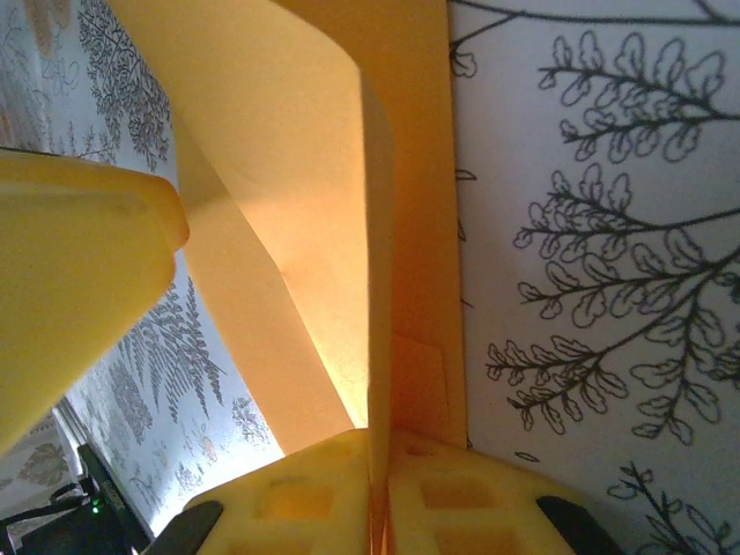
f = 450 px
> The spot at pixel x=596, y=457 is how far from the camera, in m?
0.062 m.
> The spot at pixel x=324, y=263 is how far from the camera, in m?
0.092 m.
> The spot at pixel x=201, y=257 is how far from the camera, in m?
0.136 m.
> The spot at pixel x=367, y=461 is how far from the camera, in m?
0.074 m.
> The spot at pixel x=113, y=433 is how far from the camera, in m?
0.327 m.
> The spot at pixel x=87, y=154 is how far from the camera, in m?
0.199 m.
